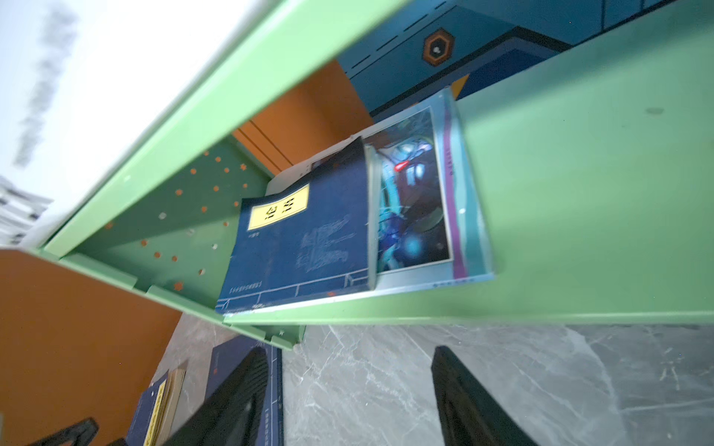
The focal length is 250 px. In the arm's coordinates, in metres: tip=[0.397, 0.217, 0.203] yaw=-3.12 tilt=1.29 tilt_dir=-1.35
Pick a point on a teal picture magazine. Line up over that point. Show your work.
Teal picture magazine: pixel (421, 208)
Going straight down, the gripper lands at: (413, 390)
Error right in the picture ≈ 0.030 m
Error up in the picture ≈ 0.105 m
Picture right, in the arm's axes = (cos(yaw), sin(yaw)) = (cos(-3.12), sin(-3.12)) = (-1.000, -0.022)
Picture up, in the arm's axes = (-sin(yaw), cos(yaw)) = (0.022, -1.000)
Move = error right × picture right + error up × picture up = 0.030 × (-1.000, -0.022) + 0.105 × (0.022, -1.000) = (-0.028, -0.106) m
Target = tip + move = (0.397, 0.217) + (-0.028, -0.106) = (0.369, 0.111) m
Length of the move = √((-0.028)² + (-0.106)²) = 0.110 m
Lined up before the move (within 0.02 m)? 0.110 ≥ 0.02, so no
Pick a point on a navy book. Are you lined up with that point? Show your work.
Navy book: pixel (301, 247)
Going straight down, the gripper lands at: (413, 390)
Error right in the picture ≈ -0.081 m
Error up in the picture ≈ 0.112 m
Picture right, in the arm's axes = (cos(yaw), sin(yaw)) = (cos(-3.12), sin(-3.12)) = (-1.000, -0.022)
Picture up, in the arm's axes = (-sin(yaw), cos(yaw)) = (0.022, -1.000)
Move = error right × picture right + error up × picture up = -0.081 × (-1.000, -0.022) + 0.112 × (0.022, -1.000) = (0.083, -0.110) m
Target = tip + move = (0.397, 0.217) + (0.083, -0.110) = (0.480, 0.107) m
Length of the move = √(0.083² + (-0.110)²) = 0.138 m
Lined up (within 0.02 m)? 0.138 ≥ 0.02, so no
